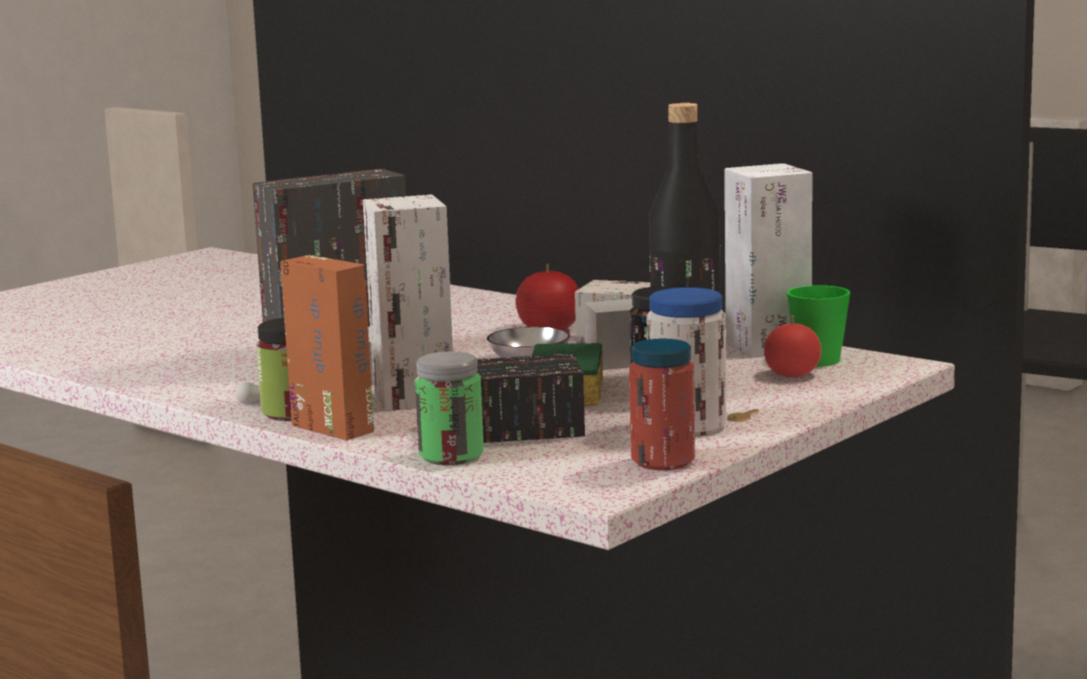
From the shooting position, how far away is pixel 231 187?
6.516 meters

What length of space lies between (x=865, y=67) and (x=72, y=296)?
44.44 inches

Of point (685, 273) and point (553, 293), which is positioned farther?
point (553, 293)

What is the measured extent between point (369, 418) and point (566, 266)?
2.489ft

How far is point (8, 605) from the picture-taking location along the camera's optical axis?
289.7 cm

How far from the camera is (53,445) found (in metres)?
4.653

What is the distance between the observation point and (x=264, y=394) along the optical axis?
184.0 cm

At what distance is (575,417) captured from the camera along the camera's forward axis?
68.86 inches

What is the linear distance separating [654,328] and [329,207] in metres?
0.452

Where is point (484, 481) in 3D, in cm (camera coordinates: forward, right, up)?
(163.1, -5.4, -13.0)

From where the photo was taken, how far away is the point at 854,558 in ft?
7.465

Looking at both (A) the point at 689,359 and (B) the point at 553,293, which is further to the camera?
(B) the point at 553,293

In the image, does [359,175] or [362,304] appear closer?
[362,304]

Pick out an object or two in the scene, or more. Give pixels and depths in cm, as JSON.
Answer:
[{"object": "box", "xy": [764, 249], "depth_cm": 200.1}, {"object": "jar", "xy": [661, 404], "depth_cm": 162.3}]

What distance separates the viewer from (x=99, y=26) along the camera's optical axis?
589.1 cm

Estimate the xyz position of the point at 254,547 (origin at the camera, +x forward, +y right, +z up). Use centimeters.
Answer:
(386.0, -62.8, -45.3)

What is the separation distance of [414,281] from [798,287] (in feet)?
1.499

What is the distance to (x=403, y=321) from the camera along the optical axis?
72.73 inches
